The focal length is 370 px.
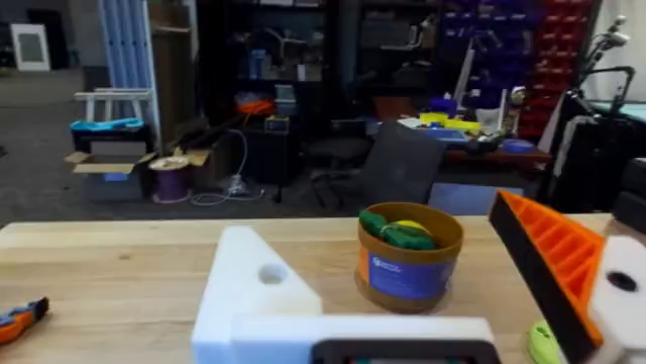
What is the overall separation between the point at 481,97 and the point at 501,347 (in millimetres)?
3814

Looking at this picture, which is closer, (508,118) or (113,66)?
(508,118)

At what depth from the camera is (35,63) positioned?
4868mm

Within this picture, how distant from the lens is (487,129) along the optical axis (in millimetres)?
1858

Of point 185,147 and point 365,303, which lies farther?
point 185,147

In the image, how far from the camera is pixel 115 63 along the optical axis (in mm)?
3449

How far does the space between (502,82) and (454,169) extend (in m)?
2.474

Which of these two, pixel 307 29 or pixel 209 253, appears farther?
pixel 307 29

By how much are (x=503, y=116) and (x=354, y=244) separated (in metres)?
1.530

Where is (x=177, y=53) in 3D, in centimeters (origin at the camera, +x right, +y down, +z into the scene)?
(-138.8, -128.4, 356.5)

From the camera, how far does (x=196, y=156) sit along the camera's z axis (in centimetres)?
308.3

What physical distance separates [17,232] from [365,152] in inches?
88.07

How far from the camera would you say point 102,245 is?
60.5cm

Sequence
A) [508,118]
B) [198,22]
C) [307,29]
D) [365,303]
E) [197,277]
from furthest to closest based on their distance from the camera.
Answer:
[307,29], [198,22], [508,118], [197,277], [365,303]

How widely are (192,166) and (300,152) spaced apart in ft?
3.127

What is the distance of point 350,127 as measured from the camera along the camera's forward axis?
3.527 m

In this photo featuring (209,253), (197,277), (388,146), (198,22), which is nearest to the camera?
(197,277)

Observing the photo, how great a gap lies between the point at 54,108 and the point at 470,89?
559.4 centimetres

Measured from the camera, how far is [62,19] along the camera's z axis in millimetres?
4827

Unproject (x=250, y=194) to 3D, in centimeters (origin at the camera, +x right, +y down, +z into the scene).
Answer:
(-58.0, 7.5, 307.0)

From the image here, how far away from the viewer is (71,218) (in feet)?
8.577

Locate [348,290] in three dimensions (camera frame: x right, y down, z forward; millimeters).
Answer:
(40, 146, 510)

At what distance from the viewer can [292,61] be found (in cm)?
430.8
